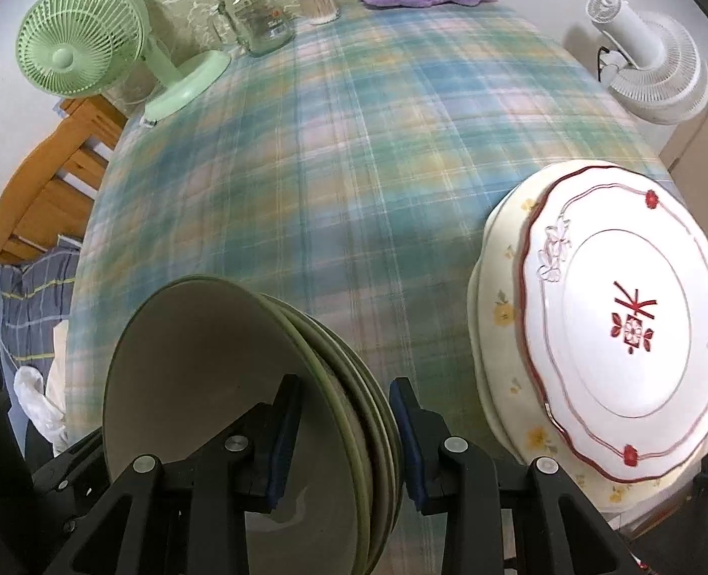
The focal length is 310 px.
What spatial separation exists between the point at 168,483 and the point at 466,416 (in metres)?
0.154

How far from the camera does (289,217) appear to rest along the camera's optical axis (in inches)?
9.07

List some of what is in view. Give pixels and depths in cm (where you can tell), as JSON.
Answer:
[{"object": "glass jar", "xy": [251, 14]}, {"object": "floral plate", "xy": [492, 315], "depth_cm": 13.5}, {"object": "wooden chair", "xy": [50, 189]}, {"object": "green desk fan", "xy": [80, 38]}, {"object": "white fan", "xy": [649, 59]}]

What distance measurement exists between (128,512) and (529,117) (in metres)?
0.344

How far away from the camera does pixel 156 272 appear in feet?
0.821

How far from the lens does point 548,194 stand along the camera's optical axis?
5.38 inches

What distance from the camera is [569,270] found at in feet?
0.471

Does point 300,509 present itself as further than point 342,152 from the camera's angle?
No

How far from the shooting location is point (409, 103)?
0.246 m

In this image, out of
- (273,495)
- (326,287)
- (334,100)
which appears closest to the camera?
(273,495)

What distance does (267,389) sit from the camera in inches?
5.00

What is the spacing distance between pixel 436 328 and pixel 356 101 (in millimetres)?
225

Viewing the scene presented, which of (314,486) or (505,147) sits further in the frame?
(505,147)

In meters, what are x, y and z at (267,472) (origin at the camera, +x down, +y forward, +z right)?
(0.046, 0.065, -0.022)

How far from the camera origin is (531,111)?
21.7cm

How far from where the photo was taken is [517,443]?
11.3 cm

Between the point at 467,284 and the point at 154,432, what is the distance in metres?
0.193

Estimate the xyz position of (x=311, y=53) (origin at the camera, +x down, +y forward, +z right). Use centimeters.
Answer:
(-30.8, 31.8, -5.2)
